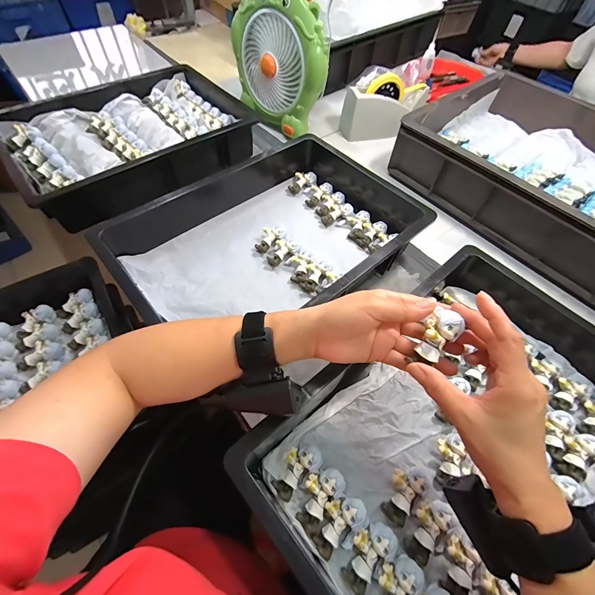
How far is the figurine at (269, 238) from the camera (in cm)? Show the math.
Opposite edges: (256, 251), (281, 228)
Actual size ≈ 5.8 cm
Size in the image = √((281 − 256)² + (251 − 228)²) = 34 px
Focal length ≈ 300 px
Distance from the camera = focal length × actual size ÷ size in the image = 300 × 5.8 ÷ 34 = 51.2 cm
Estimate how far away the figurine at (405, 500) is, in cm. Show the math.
Opposite edges: (420, 468), (388, 518)
Actual size ≈ 6.6 cm
Size in the image = √((420 − 388)² + (518 − 468)²) = 59 px
Distance from the camera = focal length × actual size ÷ size in the image = 300 × 6.6 ÷ 59 = 33.6 cm
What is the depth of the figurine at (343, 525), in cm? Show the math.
Opposite edges: (363, 503), (317, 550)
Actual size ≈ 6.7 cm
Size in the image = √((363 − 317)² + (550 − 503)²) = 66 px
Distance from the camera = focal length × actual size ÷ size in the image = 300 × 6.7 ÷ 66 = 30.5 cm
